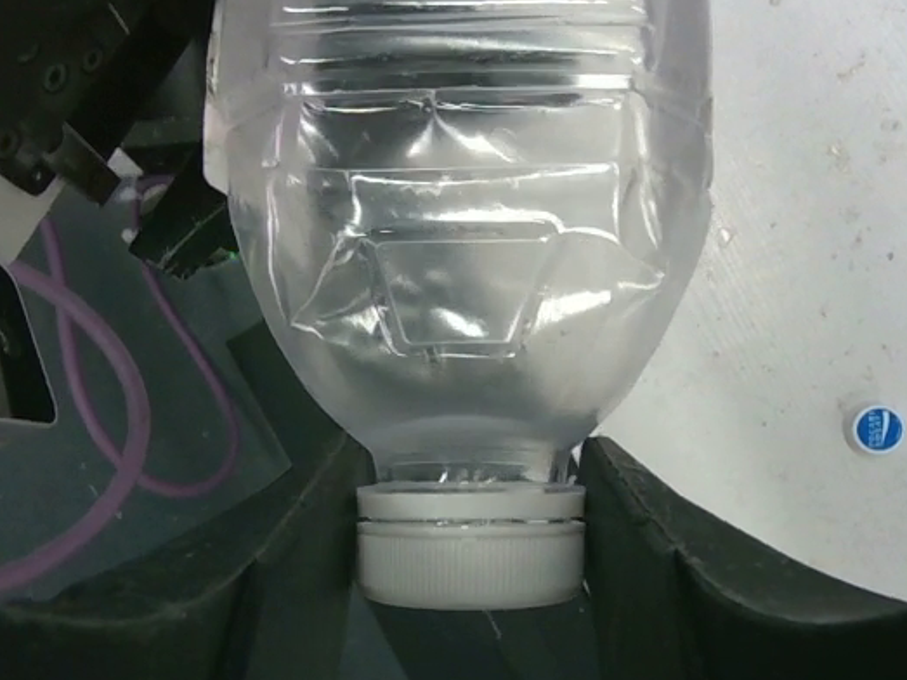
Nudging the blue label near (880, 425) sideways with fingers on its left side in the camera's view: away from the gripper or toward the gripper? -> Away from the gripper.
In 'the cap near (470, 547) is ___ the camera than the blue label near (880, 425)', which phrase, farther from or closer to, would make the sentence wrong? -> Farther from.
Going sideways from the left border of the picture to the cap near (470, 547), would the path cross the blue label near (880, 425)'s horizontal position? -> No.
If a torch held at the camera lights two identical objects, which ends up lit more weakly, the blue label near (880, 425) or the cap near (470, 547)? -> The blue label.
